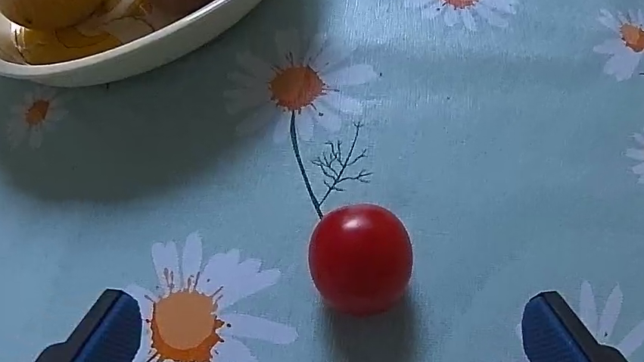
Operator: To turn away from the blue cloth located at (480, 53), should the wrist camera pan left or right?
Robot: left
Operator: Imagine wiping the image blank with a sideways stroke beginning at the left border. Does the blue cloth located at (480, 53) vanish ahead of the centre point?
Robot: no
